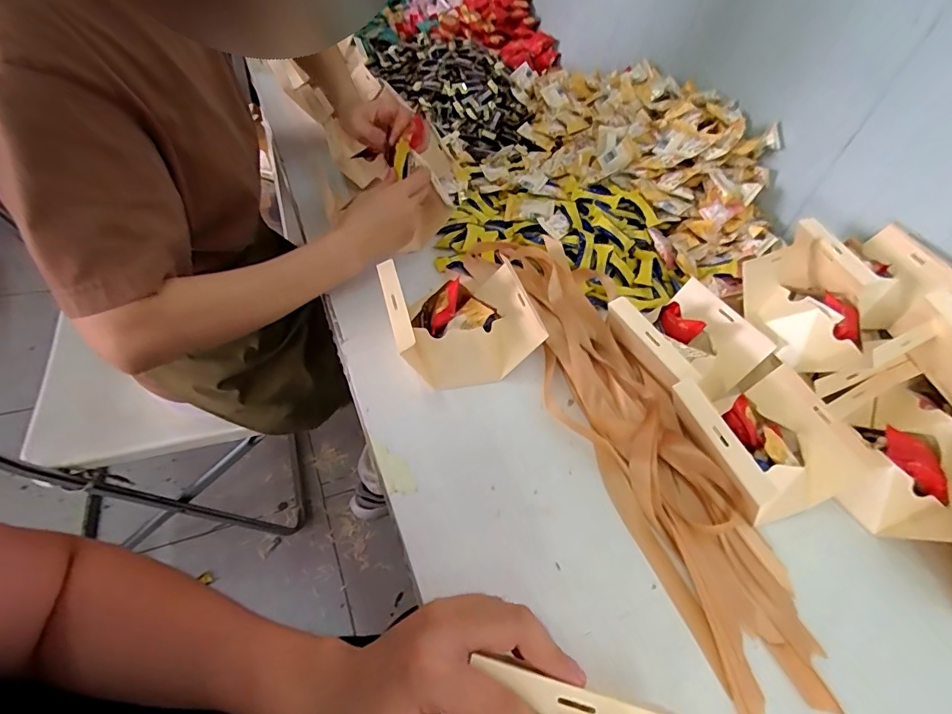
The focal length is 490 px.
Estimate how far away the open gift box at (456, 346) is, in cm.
51.8
